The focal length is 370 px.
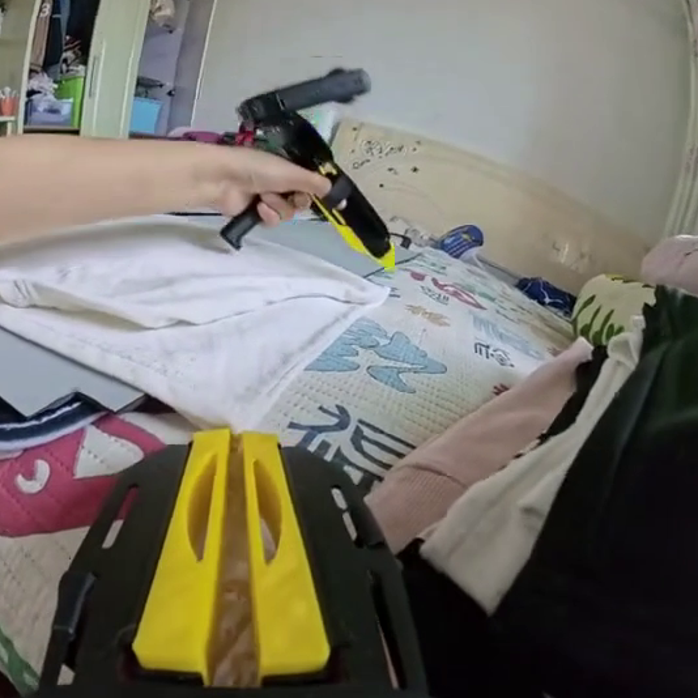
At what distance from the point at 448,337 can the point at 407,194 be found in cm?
251.5

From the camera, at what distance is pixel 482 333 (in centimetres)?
77.2

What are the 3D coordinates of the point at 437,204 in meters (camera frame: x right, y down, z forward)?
(0.698, -1.093, 2.808)

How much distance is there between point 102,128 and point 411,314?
3553 mm

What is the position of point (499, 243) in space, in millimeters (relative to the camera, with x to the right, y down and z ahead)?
(1133, -800, 2730)

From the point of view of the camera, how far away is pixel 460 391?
465 mm

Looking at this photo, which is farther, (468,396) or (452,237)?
(452,237)

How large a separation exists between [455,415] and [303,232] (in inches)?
40.81

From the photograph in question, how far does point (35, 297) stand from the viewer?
11.71 inches

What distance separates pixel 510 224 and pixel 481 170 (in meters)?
0.437

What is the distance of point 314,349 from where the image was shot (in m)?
0.411

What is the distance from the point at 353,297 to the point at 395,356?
0.477ft

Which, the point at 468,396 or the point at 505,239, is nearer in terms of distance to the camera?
the point at 468,396

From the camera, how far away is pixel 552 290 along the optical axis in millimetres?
2274

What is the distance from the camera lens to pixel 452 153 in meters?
2.718

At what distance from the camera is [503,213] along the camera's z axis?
268.8 cm

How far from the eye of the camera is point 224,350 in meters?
0.333

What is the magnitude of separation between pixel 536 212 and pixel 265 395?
115.91 inches

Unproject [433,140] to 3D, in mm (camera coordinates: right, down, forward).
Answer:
(717, -1602, 2739)

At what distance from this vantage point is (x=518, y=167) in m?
2.598

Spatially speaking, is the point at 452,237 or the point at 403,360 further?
the point at 452,237
